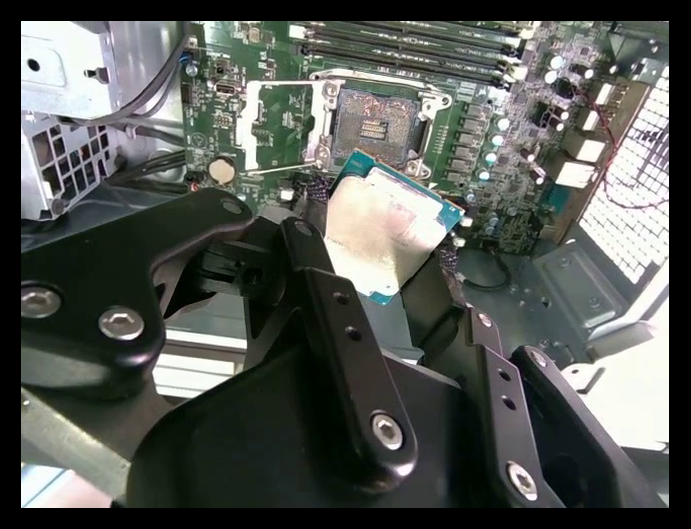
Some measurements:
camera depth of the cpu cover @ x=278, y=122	0.30 m
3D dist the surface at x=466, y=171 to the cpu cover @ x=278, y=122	0.15 m
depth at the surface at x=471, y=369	0.10 m
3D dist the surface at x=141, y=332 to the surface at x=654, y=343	0.26 m
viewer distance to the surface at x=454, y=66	0.27 m
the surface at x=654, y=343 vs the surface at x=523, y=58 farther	the surface at x=523, y=58
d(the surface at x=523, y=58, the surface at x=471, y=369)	0.24 m
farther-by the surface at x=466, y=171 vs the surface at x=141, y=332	0.25 m
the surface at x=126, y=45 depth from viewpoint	0.29 m
